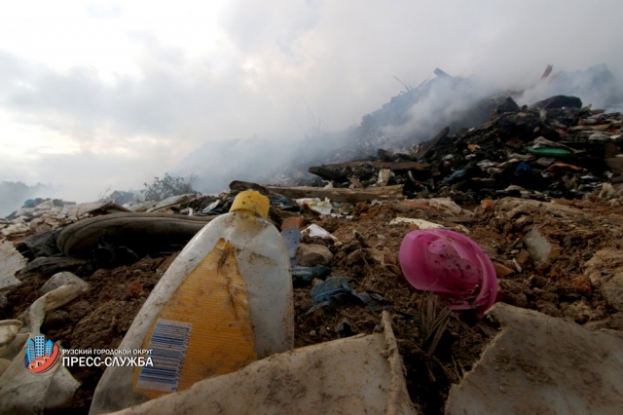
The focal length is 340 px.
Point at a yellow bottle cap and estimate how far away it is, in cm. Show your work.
Pixel: (251, 203)
Endpoints: (234, 199), (269, 207)
Span in the image = √((269 − 234)² + (207 − 199)²) = 36 px
True span ≈ 3.6 cm
Depth = focal length × true span / span in the image = 340 × 3.6 / 36 = 34.0 cm
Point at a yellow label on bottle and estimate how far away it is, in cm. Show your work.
Pixel: (201, 327)
Endpoints: (154, 397), (236, 261)
Span in the image = √((236 − 154)² + (397 − 261)²) = 159 px
True span ≈ 11.8 cm
Depth = focal length × true span / span in the image = 340 × 11.8 / 159 = 25.2 cm
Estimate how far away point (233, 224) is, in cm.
32.4
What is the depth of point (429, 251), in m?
0.392
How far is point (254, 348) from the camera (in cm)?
25.5
